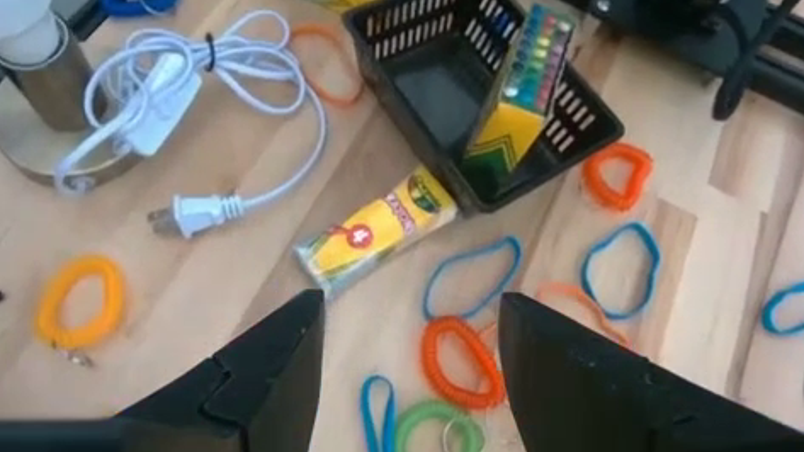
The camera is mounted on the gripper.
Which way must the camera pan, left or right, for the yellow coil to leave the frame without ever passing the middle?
right
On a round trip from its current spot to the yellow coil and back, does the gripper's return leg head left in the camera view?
no
